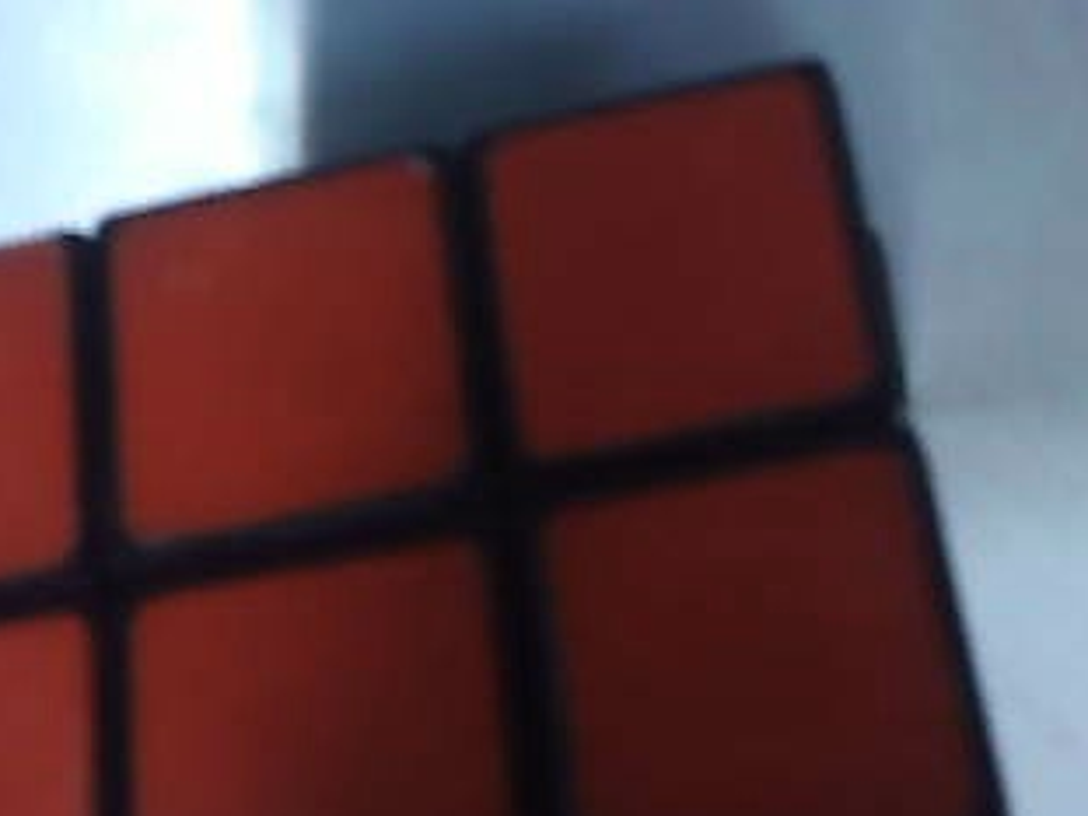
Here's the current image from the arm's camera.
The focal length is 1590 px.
> Set the gripper width for the cube seen at column 676, row 246: how wide is it? Use cm. Use a full sentence.
Side to side, the width of the cube seen at column 676, row 246 is about 1.9 cm.
> depth from camera for the cube seen at column 676, row 246
Use cm. Use a full sentence.
The z-distance from the camera to the cube seen at column 676, row 246 is 8.1 cm.
